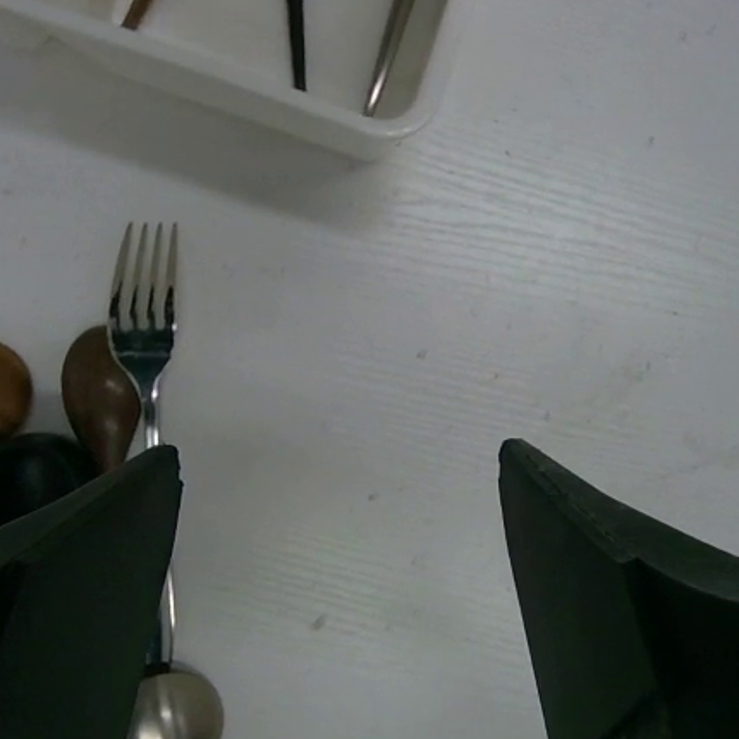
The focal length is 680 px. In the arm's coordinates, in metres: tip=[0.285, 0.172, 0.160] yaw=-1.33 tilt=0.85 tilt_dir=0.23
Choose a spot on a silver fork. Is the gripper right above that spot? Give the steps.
Silver fork: at (145, 296)
Going straight down, the gripper lands at: (347, 407)
Offset right in the picture ≈ -0.081 m
Offset up in the picture ≈ 0.046 m
Picture right, in the arm's axes = (cos(yaw), sin(yaw)) = (cos(-1.33), sin(-1.33)) = (0.238, -0.971)
Picture up, in the arm's axes = (-sin(yaw), cos(yaw)) = (0.971, 0.238)
Move = offset right × picture right + offset up × picture up = -0.081 × (0.238, -0.971) + 0.046 × (0.971, 0.238) = (0.025, 0.090) m
Target = tip + move = (0.285, 0.172) + (0.025, 0.090) = (0.310, 0.262) m
Distance to move = √(0.025² + 0.090²) = 0.093 m
Lined up (within 0.02 m)? 0.093 ≥ 0.02, so no
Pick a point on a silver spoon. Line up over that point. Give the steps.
Silver spoon: at (174, 715)
Going straight down, the gripper lands at: (347, 407)
Offset right in the picture ≈ -0.074 m
Offset up in the picture ≈ -0.130 m
Picture right, in the arm's axes = (cos(yaw), sin(yaw)) = (cos(-1.33), sin(-1.33)) = (0.238, -0.971)
Picture up, in the arm's axes = (-sin(yaw), cos(yaw)) = (0.971, 0.238)
Move = offset right × picture right + offset up × picture up = -0.074 × (0.238, -0.971) + (-0.130) × (0.971, 0.238) = (-0.144, 0.041) m
Target = tip + move = (0.285, 0.172) + (-0.144, 0.041) = (0.141, 0.213) m
Distance to move = √((-0.144)² + 0.041²) = 0.150 m
Lined up before moving (within 0.02 m)? 0.150 ≥ 0.02, so no
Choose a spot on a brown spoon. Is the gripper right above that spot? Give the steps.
Brown spoon: at (98, 396)
Going straight down, the gripper lands at: (347, 407)
Offset right in the picture ≈ -0.097 m
Offset up in the picture ≈ 0.006 m
Picture right, in the arm's axes = (cos(yaw), sin(yaw)) = (cos(-1.33), sin(-1.33)) = (0.238, -0.971)
Picture up, in the arm's axes = (-sin(yaw), cos(yaw)) = (0.971, 0.238)
Move = offset right × picture right + offset up × picture up = -0.097 × (0.238, -0.971) + 0.006 × (0.971, 0.238) = (-0.017, 0.096) m
Target = tip + move = (0.285, 0.172) + (-0.017, 0.096) = (0.268, 0.268) m
Distance to move = √((-0.017)² + 0.096²) = 0.097 m
Lined up (within 0.02 m)? 0.097 ≥ 0.02, so no
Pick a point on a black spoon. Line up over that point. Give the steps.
Black spoon: at (35, 470)
Going straight down, the gripper lands at: (347, 407)
Offset right in the picture ≈ -0.117 m
Offset up in the picture ≈ -0.021 m
Picture right, in the arm's axes = (cos(yaw), sin(yaw)) = (cos(-1.33), sin(-1.33)) = (0.238, -0.971)
Picture up, in the arm's axes = (-sin(yaw), cos(yaw)) = (0.971, 0.238)
Move = offset right × picture right + offset up × picture up = -0.117 × (0.238, -0.971) + (-0.021) × (0.971, 0.238) = (-0.048, 0.109) m
Target = tip + move = (0.285, 0.172) + (-0.048, 0.109) = (0.237, 0.281) m
Distance to move = √((-0.048)² + 0.109²) = 0.119 m
Lined up before moving (within 0.02 m)? 0.119 ≥ 0.02, so no
